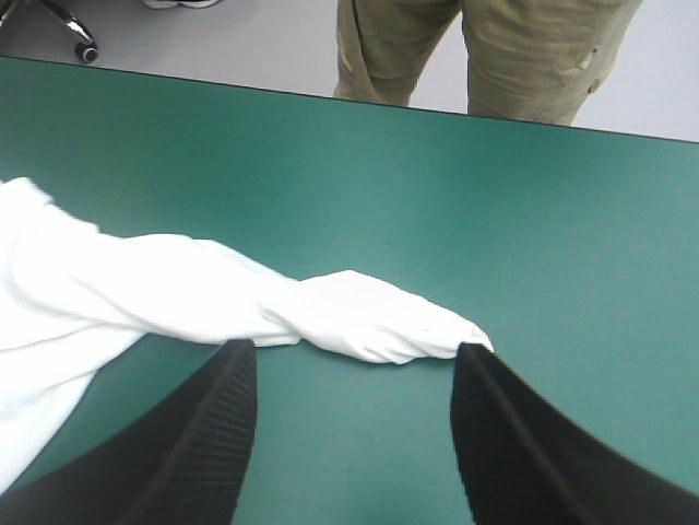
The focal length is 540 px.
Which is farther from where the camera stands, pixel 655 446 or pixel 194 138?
pixel 194 138

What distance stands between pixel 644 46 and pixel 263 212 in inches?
55.77

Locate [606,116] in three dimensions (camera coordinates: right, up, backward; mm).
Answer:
(656, 305, -1382)

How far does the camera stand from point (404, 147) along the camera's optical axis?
0.478 metres

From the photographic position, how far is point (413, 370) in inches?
15.44

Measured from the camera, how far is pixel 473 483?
10.6cm

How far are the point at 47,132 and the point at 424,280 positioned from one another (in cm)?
38.0

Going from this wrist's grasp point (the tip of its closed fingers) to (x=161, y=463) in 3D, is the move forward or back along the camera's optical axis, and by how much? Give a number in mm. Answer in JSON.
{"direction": "back", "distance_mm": 50}

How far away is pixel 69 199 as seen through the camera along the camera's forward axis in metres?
0.478

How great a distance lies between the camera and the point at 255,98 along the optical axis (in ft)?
1.688

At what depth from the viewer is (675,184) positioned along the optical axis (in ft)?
1.445

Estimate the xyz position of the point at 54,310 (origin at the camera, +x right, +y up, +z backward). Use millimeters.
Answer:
(-226, -56, -417)

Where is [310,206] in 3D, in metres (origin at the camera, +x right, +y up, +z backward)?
(-0.032, 0.026, -0.459)

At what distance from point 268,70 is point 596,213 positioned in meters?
1.337

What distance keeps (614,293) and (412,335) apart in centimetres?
15.8

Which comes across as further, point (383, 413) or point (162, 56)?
point (162, 56)

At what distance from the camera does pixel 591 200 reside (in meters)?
0.441

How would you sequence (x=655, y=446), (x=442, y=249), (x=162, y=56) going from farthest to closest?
(x=162, y=56) → (x=442, y=249) → (x=655, y=446)

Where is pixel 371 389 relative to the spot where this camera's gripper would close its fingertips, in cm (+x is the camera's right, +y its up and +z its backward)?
(1.5, -7.8, -26.6)

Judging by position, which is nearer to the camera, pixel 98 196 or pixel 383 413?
pixel 383 413

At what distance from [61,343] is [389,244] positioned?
0.265 metres

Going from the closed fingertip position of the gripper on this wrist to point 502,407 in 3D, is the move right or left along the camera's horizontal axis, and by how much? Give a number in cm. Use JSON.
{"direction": "right", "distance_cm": 2.4}

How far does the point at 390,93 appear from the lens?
0.980m

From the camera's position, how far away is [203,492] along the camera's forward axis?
85mm

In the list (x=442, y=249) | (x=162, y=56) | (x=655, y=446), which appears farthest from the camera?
(x=162, y=56)

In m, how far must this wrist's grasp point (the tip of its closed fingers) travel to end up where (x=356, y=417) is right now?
0.275

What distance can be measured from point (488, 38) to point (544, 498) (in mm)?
683
